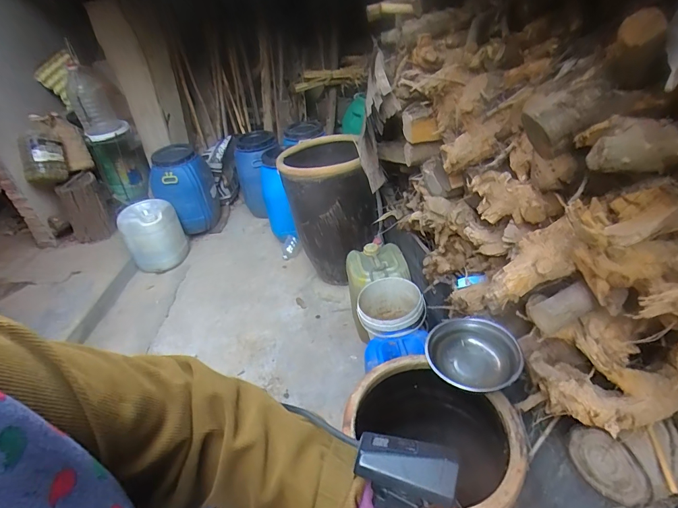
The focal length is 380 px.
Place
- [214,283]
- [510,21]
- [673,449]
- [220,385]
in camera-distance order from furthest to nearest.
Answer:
[214,283] > [510,21] > [673,449] > [220,385]

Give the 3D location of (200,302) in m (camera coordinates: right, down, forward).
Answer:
(-0.782, 0.272, 2.152)

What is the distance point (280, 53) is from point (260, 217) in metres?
1.038

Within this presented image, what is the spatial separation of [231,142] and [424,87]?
6.146ft

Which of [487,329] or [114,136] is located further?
[114,136]

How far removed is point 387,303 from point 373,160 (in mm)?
541

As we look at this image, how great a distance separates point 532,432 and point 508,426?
20.2 centimetres

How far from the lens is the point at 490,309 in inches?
38.23

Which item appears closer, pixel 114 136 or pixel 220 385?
pixel 220 385

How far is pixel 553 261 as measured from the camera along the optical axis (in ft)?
2.185

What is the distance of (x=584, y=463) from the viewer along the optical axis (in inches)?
28.15

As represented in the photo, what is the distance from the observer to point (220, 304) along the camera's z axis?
209.8cm

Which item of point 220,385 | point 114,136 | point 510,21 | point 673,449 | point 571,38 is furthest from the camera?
point 114,136

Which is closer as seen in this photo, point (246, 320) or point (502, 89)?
point (502, 89)

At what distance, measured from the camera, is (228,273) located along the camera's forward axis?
7.569ft

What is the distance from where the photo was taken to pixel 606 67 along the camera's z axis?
1.873 ft

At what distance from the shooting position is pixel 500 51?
39.52 inches

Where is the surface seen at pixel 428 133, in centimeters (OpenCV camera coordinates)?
(26.7, -36.3, 114.7)

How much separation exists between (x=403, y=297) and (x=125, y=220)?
1735 millimetres

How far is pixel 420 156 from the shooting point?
4.123 feet

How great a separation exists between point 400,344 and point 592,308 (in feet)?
2.122

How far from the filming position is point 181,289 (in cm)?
227.1

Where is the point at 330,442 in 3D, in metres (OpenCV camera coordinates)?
(-0.006, 0.147, 0.297)
